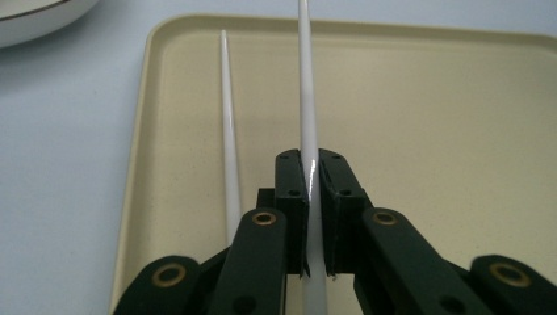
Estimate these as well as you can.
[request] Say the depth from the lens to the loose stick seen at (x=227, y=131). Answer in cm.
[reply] 15.0
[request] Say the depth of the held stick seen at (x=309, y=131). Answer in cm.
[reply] 10.0
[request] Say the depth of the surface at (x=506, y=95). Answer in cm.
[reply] 21.7
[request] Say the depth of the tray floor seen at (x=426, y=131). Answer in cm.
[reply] 17.7
